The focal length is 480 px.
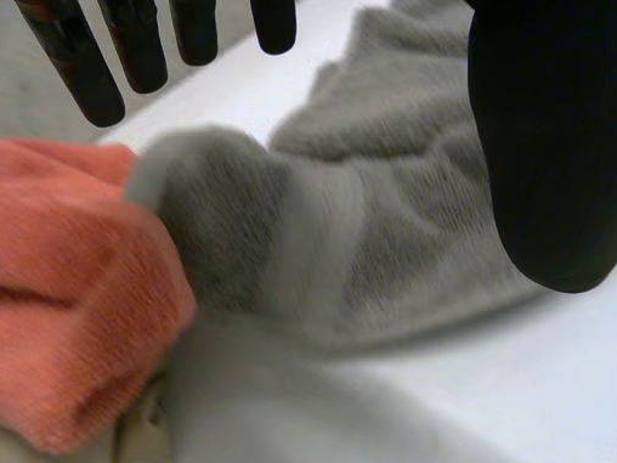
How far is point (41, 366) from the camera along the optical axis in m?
0.14

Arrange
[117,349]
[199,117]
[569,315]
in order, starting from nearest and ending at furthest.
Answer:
[117,349] < [569,315] < [199,117]

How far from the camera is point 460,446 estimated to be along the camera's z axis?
0.535 ft

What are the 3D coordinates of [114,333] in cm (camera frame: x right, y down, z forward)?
(-6.0, 3.1, 14.4)

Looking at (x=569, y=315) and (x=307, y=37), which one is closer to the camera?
(x=569, y=315)

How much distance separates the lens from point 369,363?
0.20 metres

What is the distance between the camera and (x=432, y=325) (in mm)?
199

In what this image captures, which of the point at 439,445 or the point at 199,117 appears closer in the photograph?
the point at 439,445

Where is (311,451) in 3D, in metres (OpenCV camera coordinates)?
(0.001, 0.083, 0.181)

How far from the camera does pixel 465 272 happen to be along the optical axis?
20.7cm

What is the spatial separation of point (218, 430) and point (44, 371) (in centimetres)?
8.2

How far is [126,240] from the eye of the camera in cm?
16.0

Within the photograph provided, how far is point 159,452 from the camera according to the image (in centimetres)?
19.2

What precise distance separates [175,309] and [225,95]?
424 millimetres

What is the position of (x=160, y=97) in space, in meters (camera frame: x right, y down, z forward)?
(-0.201, -0.182, 0.632)

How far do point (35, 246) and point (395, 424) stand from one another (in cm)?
14.5

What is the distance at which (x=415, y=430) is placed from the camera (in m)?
0.17

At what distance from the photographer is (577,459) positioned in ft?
0.48

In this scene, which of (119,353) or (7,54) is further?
(7,54)

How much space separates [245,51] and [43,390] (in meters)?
0.58

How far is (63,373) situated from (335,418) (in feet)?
0.33

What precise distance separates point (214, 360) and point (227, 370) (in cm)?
1.0

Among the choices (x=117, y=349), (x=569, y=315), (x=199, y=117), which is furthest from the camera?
(x=199, y=117)
